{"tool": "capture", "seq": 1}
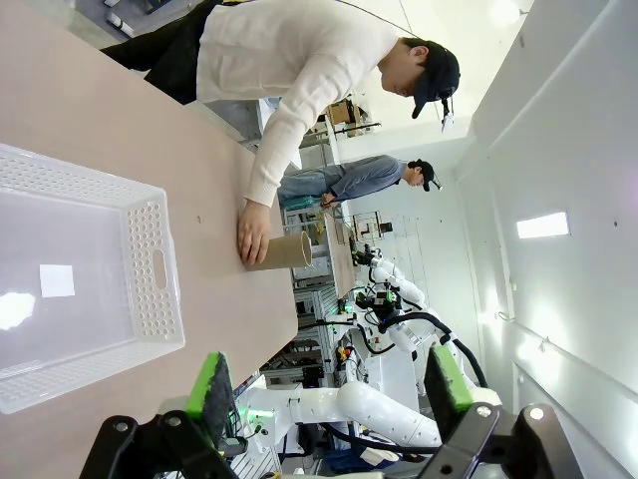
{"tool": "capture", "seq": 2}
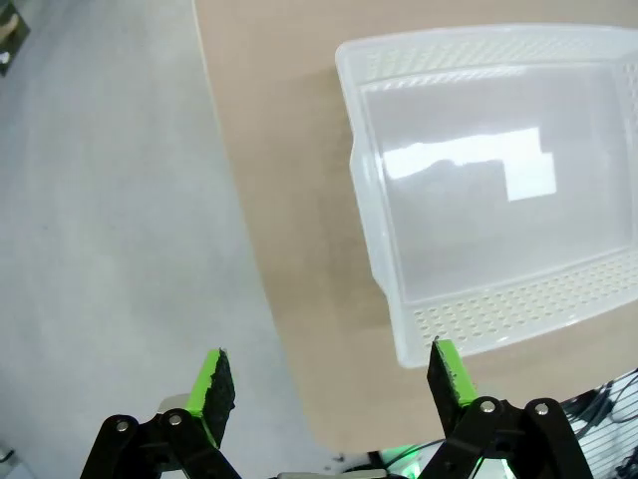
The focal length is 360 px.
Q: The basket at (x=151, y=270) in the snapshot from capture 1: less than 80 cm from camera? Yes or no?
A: Yes.
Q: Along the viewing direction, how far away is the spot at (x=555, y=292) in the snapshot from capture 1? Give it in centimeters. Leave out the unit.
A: 284.8
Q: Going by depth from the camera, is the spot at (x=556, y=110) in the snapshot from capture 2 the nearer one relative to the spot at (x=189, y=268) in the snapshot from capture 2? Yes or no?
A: Yes.
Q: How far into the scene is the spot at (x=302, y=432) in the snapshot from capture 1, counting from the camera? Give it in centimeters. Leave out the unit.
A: 226.9
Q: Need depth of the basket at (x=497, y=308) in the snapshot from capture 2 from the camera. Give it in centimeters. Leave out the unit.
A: 25.9
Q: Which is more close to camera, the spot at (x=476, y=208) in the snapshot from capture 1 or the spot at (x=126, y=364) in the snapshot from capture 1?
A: spot at (x=126, y=364) in the snapshot from capture 1
